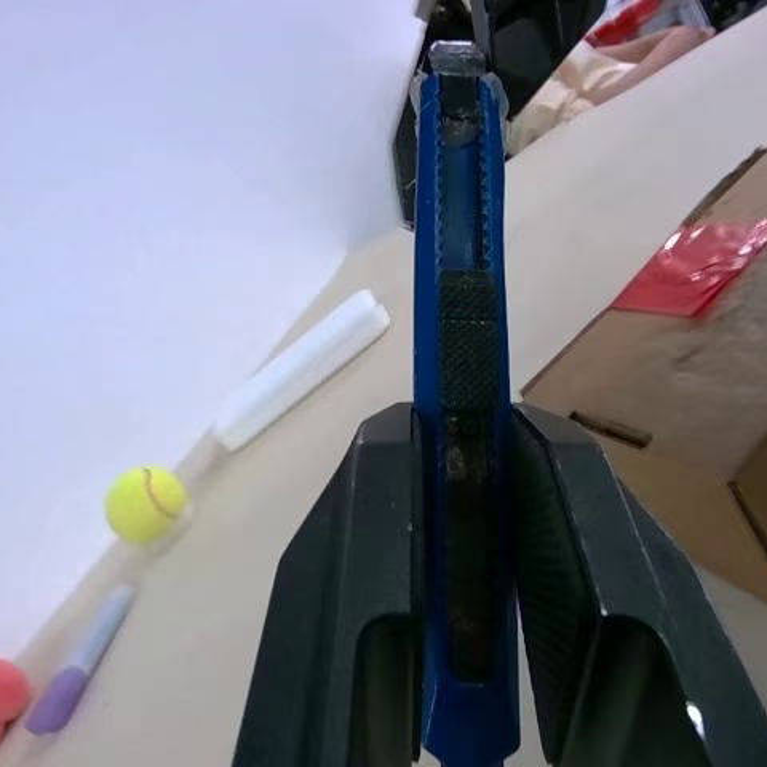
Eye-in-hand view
What's the grasp width for the tennis ball @ (146,499)? Answer: 6.3 cm
